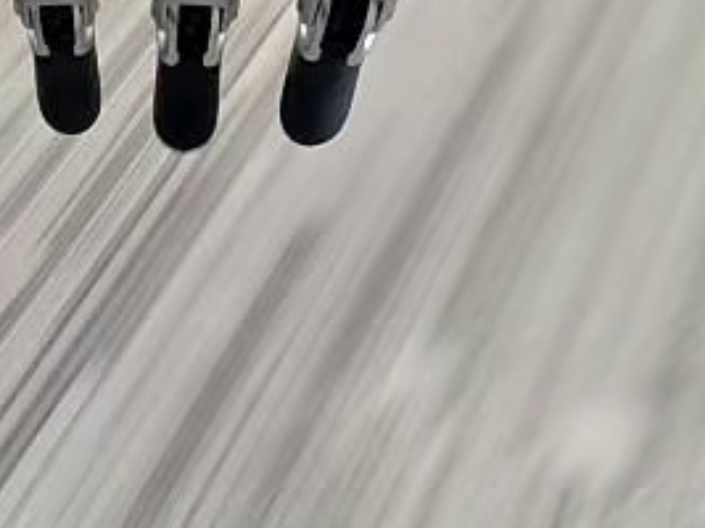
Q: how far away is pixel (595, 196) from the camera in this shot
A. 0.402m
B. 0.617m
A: B
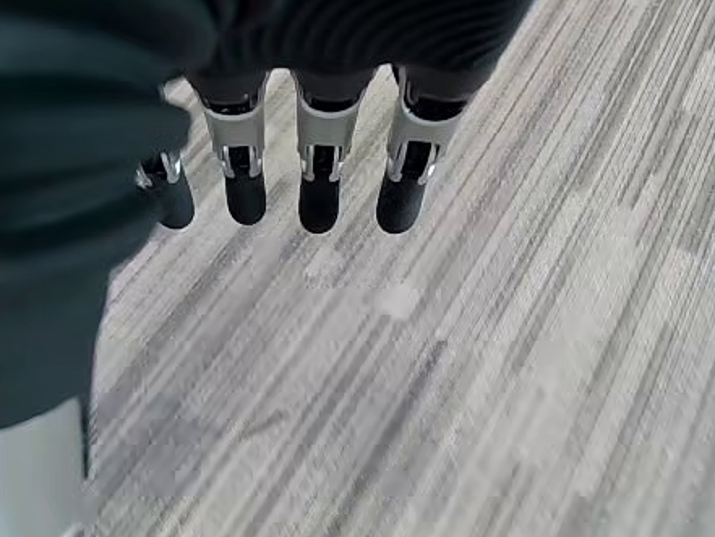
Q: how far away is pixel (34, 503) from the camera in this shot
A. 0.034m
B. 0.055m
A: B
